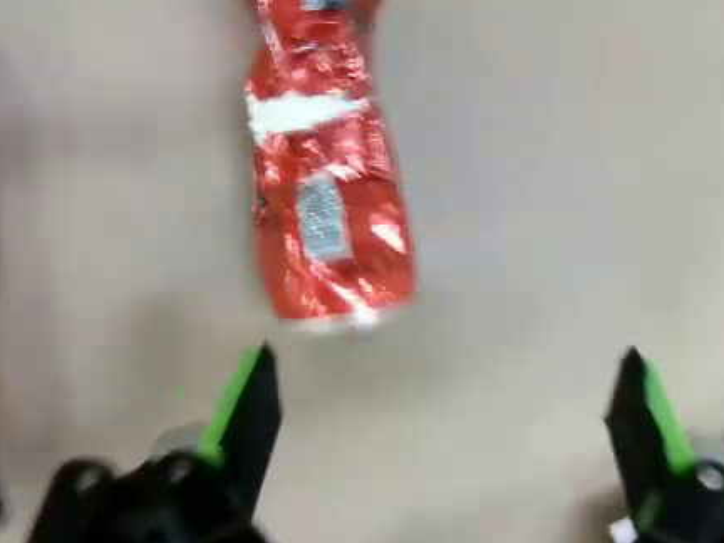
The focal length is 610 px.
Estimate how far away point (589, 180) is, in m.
0.27
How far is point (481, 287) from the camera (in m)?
0.25
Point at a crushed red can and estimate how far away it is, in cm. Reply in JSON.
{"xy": [329, 210], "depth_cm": 18.8}
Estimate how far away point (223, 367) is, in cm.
22.4
